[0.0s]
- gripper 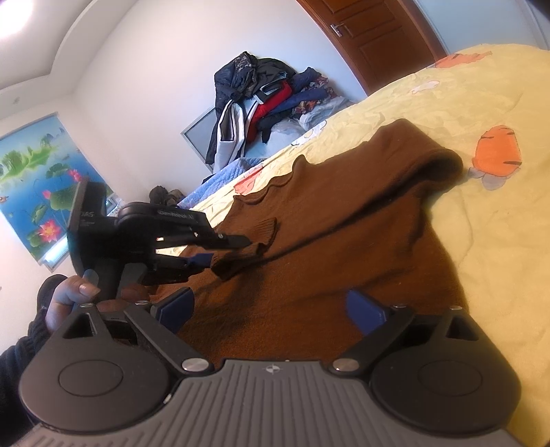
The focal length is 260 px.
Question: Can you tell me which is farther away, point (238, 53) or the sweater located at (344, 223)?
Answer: point (238, 53)

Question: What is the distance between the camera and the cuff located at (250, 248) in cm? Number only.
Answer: 27

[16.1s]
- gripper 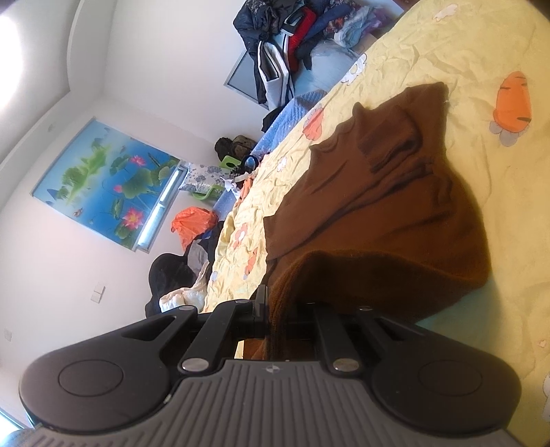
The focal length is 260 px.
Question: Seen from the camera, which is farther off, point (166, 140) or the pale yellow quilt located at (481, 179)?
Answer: point (166, 140)

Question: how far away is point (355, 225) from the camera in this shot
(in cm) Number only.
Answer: 31

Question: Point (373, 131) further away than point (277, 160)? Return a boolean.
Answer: False

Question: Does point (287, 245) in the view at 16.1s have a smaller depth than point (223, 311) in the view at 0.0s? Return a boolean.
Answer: False

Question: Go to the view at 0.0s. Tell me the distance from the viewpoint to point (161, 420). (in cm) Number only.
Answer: 4

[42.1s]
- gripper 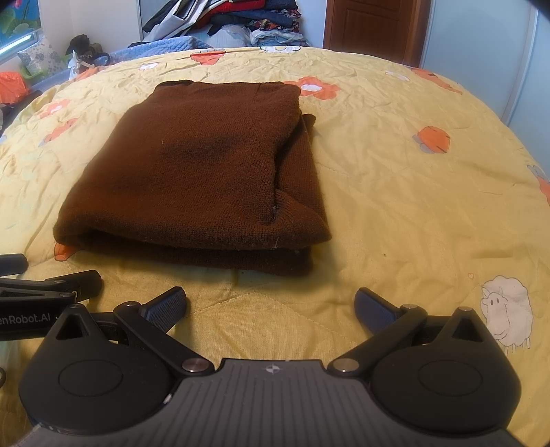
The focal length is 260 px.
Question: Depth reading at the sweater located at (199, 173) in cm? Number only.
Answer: 16

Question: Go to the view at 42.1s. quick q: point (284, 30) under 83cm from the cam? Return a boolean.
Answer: False

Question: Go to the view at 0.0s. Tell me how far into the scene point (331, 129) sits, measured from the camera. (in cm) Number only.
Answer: 51

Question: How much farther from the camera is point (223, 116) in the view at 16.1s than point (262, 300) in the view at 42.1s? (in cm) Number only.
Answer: 255

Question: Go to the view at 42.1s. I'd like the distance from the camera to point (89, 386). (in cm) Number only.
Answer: 4

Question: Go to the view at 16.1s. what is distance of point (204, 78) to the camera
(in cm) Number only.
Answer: 232

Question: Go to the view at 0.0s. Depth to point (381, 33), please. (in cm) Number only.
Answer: 162

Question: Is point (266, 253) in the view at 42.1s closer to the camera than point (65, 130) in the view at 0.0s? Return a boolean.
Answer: True

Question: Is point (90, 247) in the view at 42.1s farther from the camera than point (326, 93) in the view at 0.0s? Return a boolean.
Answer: False

